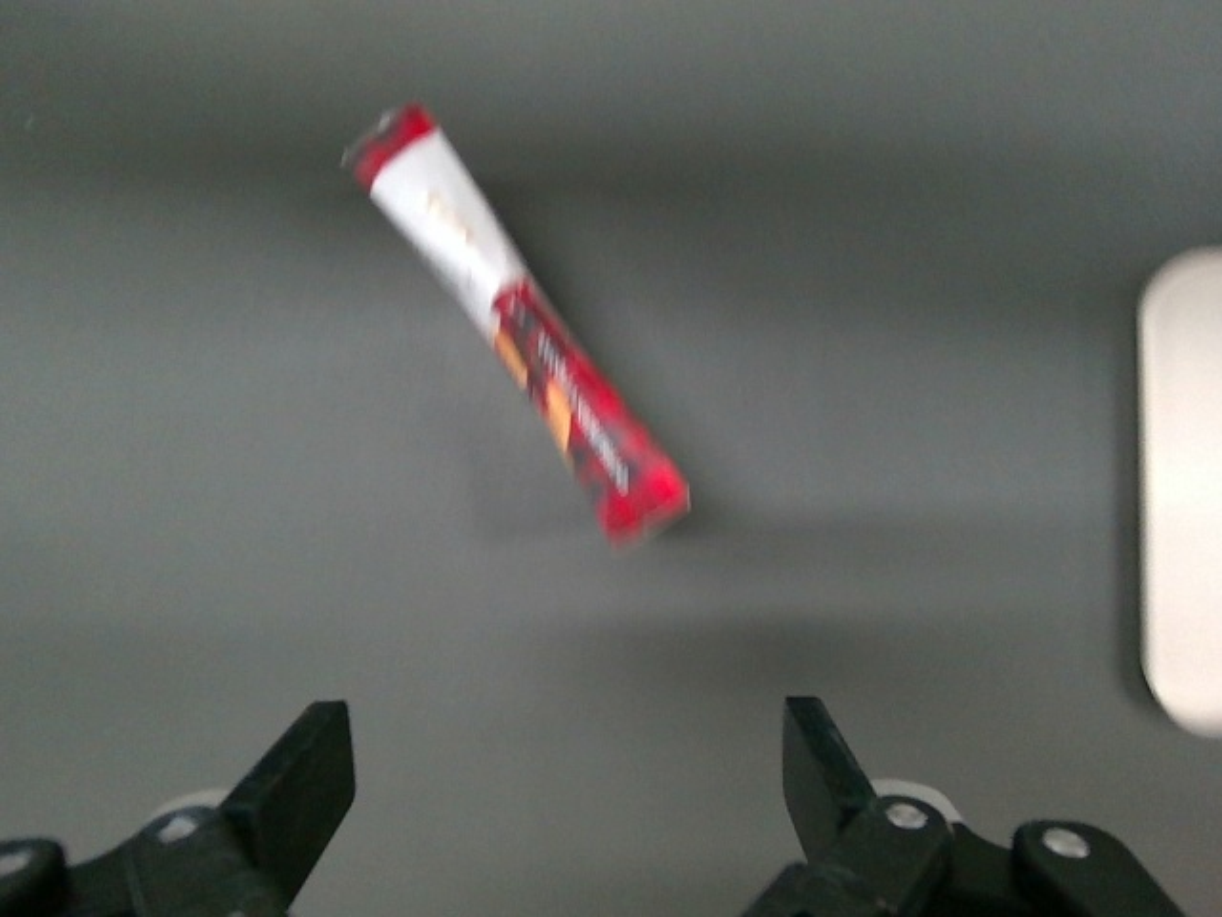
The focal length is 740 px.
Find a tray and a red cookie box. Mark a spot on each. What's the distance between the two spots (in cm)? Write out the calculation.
Tray: pixel (1184, 488), depth ≈ 41.9 cm
Red cookie box: pixel (518, 325), depth ≈ 33.8 cm
Offset in the image plane ≈ 37.6 cm
Depth offset = 41.9 - 33.8 = 8.1 cm
Total distance = √(offset in the image plane² + depth offset²) = √(37.6² + 8.1²) = 38.5 cm
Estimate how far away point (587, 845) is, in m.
0.45
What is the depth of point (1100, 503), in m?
0.42
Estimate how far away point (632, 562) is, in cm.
42.9
